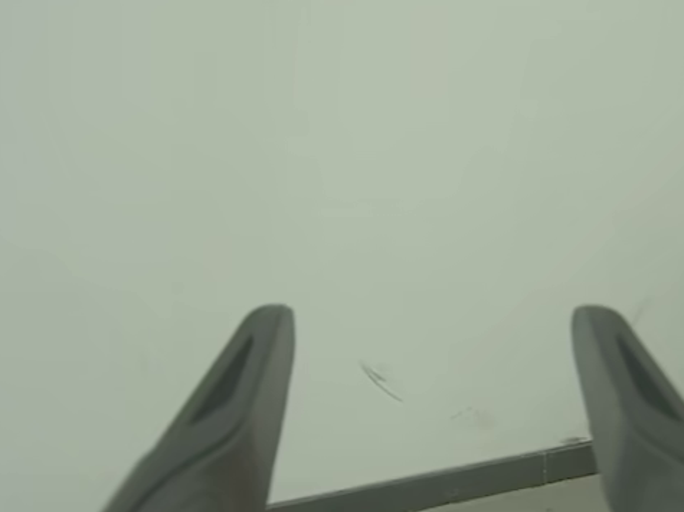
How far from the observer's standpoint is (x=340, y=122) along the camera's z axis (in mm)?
539

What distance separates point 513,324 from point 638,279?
0.121m

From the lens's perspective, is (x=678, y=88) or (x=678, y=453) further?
(x=678, y=88)

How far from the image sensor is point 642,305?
62.0 cm

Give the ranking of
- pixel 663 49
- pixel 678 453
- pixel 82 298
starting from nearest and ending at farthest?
pixel 678 453 → pixel 663 49 → pixel 82 298

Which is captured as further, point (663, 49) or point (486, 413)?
point (486, 413)

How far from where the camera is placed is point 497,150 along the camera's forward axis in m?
0.552

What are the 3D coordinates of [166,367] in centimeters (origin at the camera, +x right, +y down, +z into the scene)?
(-14.8, 9.6, 63.6)

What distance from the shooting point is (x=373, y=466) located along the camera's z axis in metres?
0.697

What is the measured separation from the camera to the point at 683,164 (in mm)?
558

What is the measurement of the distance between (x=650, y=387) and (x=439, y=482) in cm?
66.1

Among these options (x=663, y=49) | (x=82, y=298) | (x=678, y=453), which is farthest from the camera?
(x=82, y=298)

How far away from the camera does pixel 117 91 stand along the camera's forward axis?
1.728 ft

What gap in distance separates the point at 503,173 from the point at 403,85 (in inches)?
4.32

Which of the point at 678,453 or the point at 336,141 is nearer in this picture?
the point at 678,453

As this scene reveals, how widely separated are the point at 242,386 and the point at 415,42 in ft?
1.506

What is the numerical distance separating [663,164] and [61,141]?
0.473m

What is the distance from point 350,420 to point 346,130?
282 millimetres

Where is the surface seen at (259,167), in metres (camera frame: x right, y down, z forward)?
(-0.062, -0.068, 0.555)

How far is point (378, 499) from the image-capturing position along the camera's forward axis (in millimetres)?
711

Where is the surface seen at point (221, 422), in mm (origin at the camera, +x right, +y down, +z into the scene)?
(-14, 20, 87)

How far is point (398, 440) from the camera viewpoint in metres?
0.683

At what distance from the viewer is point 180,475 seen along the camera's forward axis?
0.264 feet
